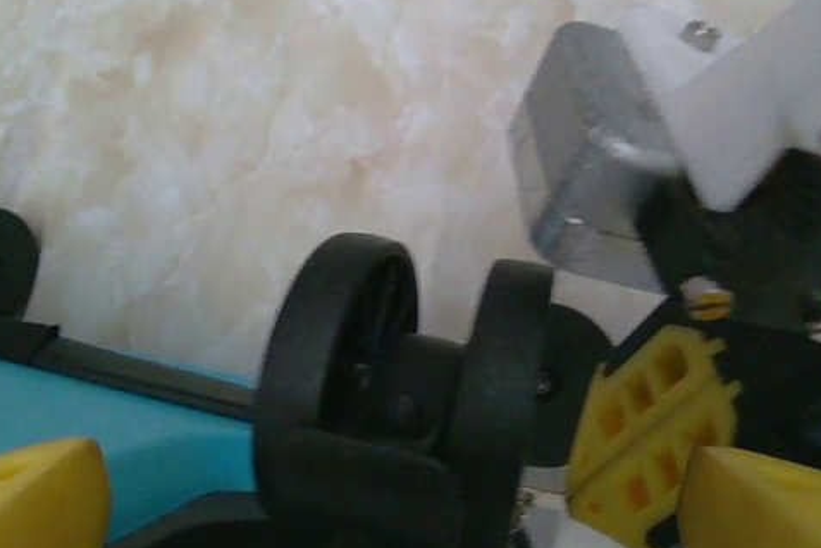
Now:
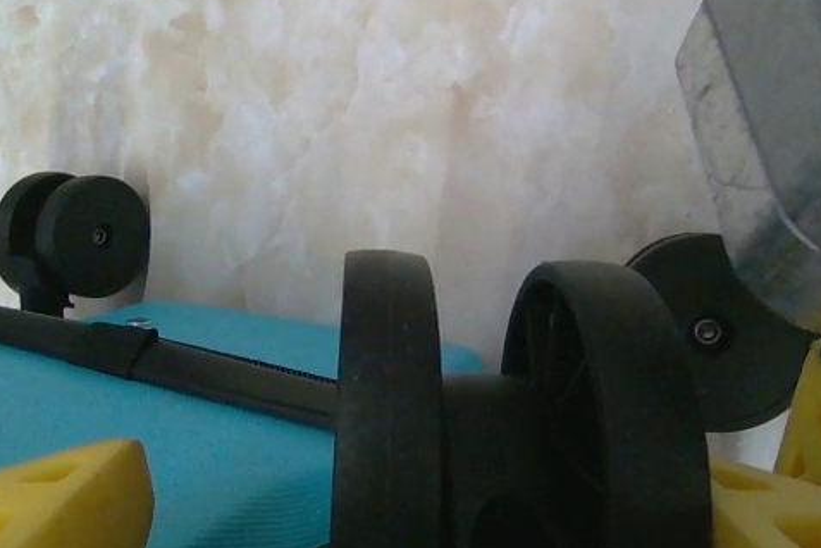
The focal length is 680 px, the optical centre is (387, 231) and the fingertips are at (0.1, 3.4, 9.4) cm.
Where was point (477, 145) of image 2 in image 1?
[367, 212]
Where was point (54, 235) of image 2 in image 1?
out of view
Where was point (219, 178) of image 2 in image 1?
[122, 217]
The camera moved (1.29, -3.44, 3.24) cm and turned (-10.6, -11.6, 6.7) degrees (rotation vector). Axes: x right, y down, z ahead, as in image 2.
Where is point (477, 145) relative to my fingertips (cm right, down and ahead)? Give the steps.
Match in image 1: (367, 212)
Lens distortion: small
Corrected for the turn = (367, 212) rotated by (10.6, 11.6, -6.7) degrees = (497, 77)
Disparity in y = 77 - 145 = -68 px
Pixels from centre = 77 - 231 = -154 px
Depth = (focal length * move down - pixels from centre * move ahead) / disparity = (680 * (-3.44) - (-154) * 3.24) / (-68) = (-2339.2 - (-498.96)) / (-68) = -1840.24 / (-68) = 27.1 cm
Right of the camera = (x - centre x) * depth / focal length = (477 - 387) * 27.1 / 680 = 3.6 cm
Down from the camera = (y - centre y) * depth / focal length = (145 - 231) * 27.1 / 680 = -3.4 cm
From the fingertips = (right, down, depth) - fingertips = (3.6, -3.4, 27.1) - (0.1, 3.4, 9.4) = (3.5, -6.8, 17.7) cm
If I closed now, would that point be between the fingertips? no
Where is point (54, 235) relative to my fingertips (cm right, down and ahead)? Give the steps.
Match in image 1: out of view, so can't triangulate
Estimated depth: about 30.1 cm
Right of the camera: about -14.9 cm
Down from the camera: about 0.2 cm
From the fingertips = (right, down, depth) - fingertips = (-14.9, 0.2, 30.1) - (0.1, 3.4, 9.4) = (-15.0, -3.2, 20.7) cm
If I closed now, would that point be between the fingertips? no
